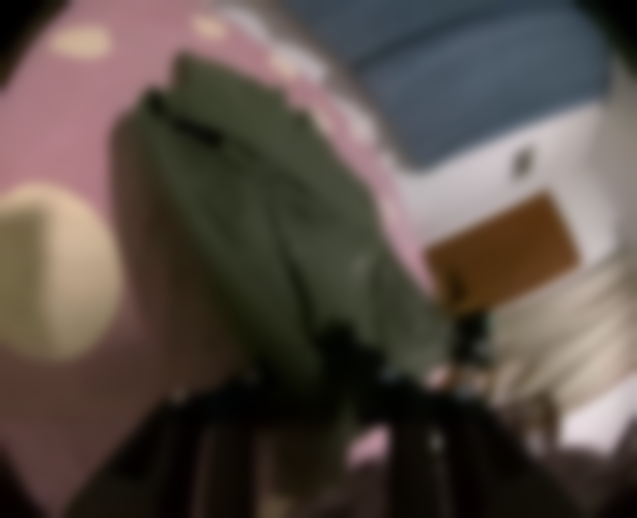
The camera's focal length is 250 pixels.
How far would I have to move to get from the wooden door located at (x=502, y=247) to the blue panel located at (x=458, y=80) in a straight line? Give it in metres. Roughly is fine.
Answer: The 3D distance between the wooden door located at (x=502, y=247) and the blue panel located at (x=458, y=80) comes to 1.63m.
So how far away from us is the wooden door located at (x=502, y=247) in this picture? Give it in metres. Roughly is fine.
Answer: The wooden door located at (x=502, y=247) sits 1.76m from the camera.
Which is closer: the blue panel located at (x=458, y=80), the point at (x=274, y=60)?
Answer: Looking at the blue panel located at (x=458, y=80) and the point at (x=274, y=60), what sits nearer the lens is the point at (x=274, y=60).
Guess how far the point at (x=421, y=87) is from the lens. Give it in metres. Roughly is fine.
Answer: The point at (x=421, y=87) appears at a camera distance of 0.74m.
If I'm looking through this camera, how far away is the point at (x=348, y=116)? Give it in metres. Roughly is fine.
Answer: Measured from the camera, the point at (x=348, y=116) is 0.94m away.
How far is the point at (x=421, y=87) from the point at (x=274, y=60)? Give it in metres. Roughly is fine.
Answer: The segment joining the point at (x=421, y=87) and the point at (x=274, y=60) has a length of 0.66m.
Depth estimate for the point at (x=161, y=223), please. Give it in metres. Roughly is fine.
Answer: In this image, the depth of the point at (x=161, y=223) is roughly 0.14m.
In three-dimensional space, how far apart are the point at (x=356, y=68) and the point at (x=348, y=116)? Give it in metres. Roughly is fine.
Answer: Taking depth into account, the point at (x=356, y=68) and the point at (x=348, y=116) are 0.29m apart.
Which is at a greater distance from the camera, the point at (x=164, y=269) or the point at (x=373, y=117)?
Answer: Of the two, the point at (x=164, y=269) and the point at (x=373, y=117), the farther is the point at (x=373, y=117).
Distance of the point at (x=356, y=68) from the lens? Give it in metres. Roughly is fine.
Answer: From where the picture was taken, the point at (x=356, y=68) is about 0.66m away.
